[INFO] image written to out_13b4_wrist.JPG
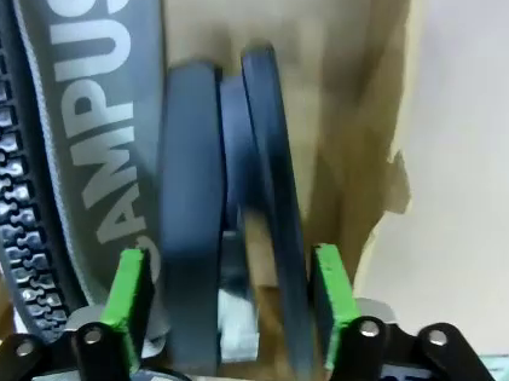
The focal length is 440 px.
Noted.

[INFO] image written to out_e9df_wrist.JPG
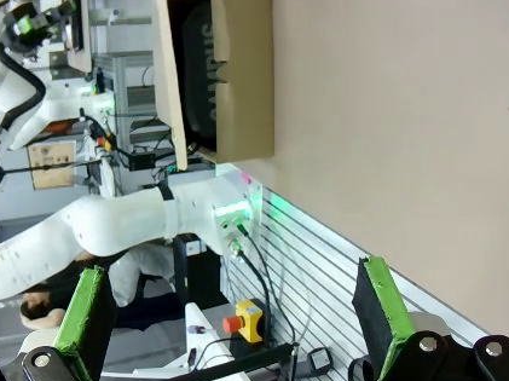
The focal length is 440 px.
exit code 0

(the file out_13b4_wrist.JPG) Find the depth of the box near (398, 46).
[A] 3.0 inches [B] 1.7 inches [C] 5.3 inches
[C]
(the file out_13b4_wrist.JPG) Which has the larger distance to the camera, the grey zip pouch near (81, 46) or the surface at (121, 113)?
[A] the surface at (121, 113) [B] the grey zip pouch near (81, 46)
[A]
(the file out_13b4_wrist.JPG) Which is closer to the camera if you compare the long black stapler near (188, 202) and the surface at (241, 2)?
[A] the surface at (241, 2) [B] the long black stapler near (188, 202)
[B]
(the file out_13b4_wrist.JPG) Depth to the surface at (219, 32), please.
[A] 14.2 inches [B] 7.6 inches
[B]
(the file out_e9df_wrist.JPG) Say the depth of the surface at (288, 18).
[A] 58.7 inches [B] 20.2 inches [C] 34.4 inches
[B]
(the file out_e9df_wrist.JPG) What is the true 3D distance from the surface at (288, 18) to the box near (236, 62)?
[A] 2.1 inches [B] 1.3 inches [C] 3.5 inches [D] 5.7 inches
[C]
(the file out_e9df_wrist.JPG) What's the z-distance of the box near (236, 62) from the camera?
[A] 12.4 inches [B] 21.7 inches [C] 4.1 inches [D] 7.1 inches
[B]
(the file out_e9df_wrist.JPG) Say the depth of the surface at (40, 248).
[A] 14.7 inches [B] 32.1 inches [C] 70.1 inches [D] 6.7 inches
[B]
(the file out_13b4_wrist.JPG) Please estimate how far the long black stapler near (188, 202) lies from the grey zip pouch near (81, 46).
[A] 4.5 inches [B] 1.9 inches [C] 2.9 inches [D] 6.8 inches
[C]
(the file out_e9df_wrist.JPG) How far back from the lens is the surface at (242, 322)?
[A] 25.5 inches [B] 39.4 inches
[B]
